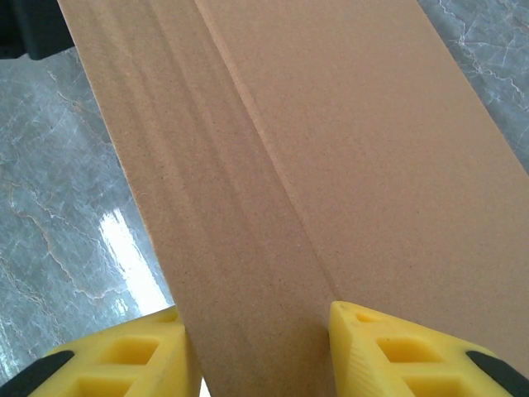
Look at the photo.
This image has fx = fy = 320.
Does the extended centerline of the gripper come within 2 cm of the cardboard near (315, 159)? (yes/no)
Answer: No.
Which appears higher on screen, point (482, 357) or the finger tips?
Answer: The finger tips.
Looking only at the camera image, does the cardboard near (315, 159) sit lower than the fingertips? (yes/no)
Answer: No.
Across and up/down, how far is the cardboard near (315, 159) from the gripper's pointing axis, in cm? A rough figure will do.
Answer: Right by 2 cm; up by 3 cm.
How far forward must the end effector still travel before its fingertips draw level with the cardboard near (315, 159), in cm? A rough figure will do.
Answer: 5 cm.
